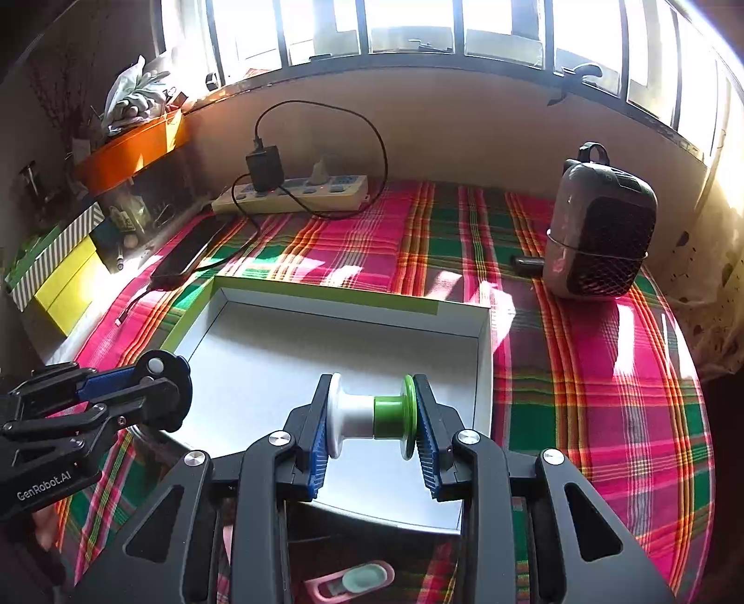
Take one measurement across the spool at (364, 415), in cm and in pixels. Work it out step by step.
Actual size: about 3.1 cm
Edges: (326, 415), (417, 417)
Size in the image = sqrt((417 - 326)^2 + (417 - 415)^2) = 91 px
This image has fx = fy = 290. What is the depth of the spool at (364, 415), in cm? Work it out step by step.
Depth = focal length * actual size / size in the image = 290 * 3.1 / 91 = 9.9 cm
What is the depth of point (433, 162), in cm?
40.7
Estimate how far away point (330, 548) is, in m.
0.104
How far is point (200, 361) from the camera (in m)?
0.217
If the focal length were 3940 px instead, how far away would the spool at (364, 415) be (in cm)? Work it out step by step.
Depth = focal length * actual size / size in the image = 3940 * 3.1 / 91 = 134.2 cm
